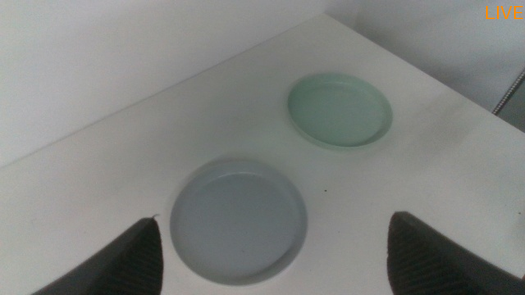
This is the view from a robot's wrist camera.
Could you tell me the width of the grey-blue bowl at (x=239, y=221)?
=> 19.1 centimetres, roughly.
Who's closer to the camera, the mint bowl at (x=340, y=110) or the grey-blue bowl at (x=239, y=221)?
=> The grey-blue bowl is closer to the camera.
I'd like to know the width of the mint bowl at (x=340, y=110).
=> About 19.2 centimetres, judging by the image.
